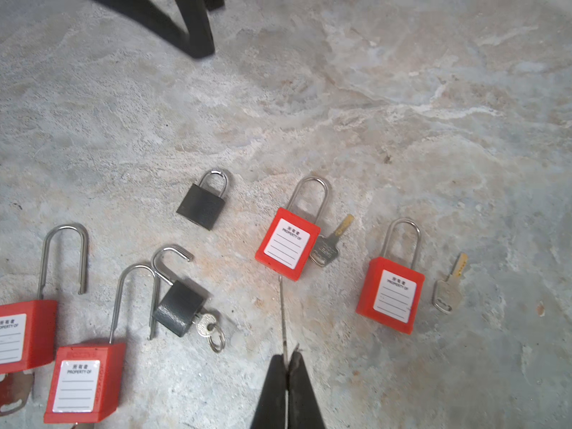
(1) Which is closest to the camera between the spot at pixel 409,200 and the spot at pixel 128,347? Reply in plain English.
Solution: Of the spot at pixel 128,347 and the spot at pixel 409,200, the one nearer the lens is the spot at pixel 128,347.
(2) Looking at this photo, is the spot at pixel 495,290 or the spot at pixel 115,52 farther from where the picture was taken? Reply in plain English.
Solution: Checking the spot at pixel 495,290 against the spot at pixel 115,52, the farther from the camera turns out to be the spot at pixel 115,52.
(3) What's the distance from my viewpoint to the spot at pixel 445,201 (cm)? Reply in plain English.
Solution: In this image, the depth of the spot at pixel 445,201 is roughly 23.1 cm.
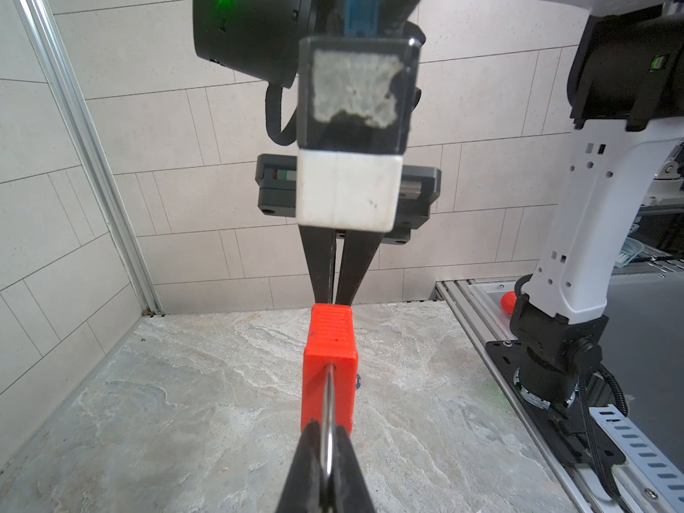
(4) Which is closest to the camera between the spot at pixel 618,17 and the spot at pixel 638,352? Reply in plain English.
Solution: Of the spot at pixel 638,352 and the spot at pixel 618,17, the one nearer the lens is the spot at pixel 618,17.
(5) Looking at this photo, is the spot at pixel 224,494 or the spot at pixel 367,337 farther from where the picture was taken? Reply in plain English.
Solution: Checking the spot at pixel 224,494 against the spot at pixel 367,337, the farther from the camera turns out to be the spot at pixel 367,337.
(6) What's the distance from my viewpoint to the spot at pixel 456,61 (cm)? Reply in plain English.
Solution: In this image, the depth of the spot at pixel 456,61 is roughly 55.5 cm.
